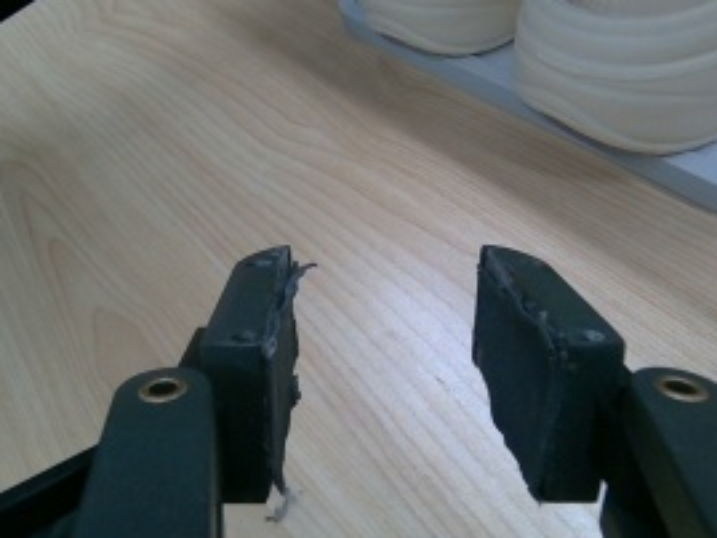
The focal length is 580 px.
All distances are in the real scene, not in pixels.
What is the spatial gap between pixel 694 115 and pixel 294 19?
0.751 ft

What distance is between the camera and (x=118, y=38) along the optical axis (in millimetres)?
377

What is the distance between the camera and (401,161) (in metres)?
0.255

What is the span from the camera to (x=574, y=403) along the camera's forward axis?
0.247 ft

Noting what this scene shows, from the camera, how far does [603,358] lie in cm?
7.4

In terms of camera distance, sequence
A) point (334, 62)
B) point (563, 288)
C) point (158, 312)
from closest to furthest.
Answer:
point (563, 288) → point (158, 312) → point (334, 62)

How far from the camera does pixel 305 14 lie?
1.108 ft

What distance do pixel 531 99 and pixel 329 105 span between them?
0.348ft

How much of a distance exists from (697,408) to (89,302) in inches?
9.60

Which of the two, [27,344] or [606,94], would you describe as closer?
[606,94]

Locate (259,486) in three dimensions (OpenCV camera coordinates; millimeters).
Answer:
(-13, 29, 78)

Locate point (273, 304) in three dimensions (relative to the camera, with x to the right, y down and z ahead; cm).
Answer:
(-1.2, 0.5, 8.4)

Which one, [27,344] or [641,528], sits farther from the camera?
[27,344]

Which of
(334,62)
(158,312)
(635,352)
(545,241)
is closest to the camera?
(635,352)

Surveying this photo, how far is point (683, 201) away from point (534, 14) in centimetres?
8.5

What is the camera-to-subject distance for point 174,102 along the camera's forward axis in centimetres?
32.1

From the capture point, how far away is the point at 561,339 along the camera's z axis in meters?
0.074

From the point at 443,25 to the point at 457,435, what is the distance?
17.1 cm

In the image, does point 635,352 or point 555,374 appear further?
point 635,352

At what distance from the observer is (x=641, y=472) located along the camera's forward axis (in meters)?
0.067

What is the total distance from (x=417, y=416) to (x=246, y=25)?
266 millimetres

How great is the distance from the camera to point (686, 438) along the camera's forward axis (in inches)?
2.43

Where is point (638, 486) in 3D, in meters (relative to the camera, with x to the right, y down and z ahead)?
(0.032, 0.025, 0.067)
